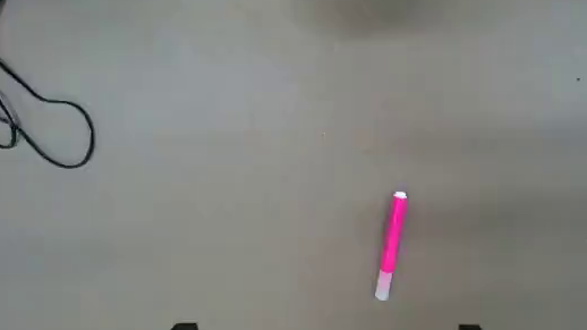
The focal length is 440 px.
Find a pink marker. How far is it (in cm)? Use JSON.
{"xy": [399, 204], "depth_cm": 50.9}
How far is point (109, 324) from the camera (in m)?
0.54
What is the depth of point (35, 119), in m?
0.50
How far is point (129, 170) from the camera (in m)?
0.51
